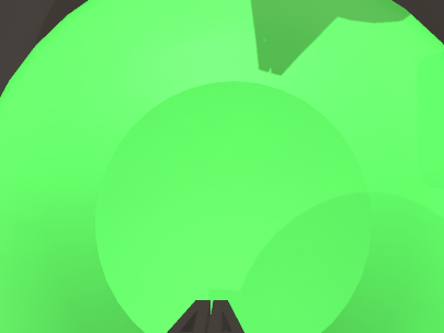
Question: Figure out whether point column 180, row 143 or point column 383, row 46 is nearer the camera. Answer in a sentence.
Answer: In the depth comparison of point column 383, row 46 and point column 180, row 143, the closer one is point column 383, row 46.

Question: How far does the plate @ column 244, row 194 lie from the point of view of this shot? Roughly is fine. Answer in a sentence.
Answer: Along the camera's viewing axis, the plate @ column 244, row 194 is 16 cm out.

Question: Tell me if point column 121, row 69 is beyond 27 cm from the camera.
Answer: No

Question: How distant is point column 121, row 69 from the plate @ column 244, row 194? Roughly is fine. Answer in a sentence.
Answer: The segment joining the plate @ column 244, row 194 and point column 121, row 69 has a length of 6 cm.

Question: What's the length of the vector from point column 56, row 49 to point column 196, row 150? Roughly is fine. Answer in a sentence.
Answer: In the real scene, point column 56, row 49 and point column 196, row 150 are separated by 6 cm, point to point.

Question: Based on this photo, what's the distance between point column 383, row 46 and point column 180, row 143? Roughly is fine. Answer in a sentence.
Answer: Point column 383, row 46 and point column 180, row 143 sit about 8 cm from each other.

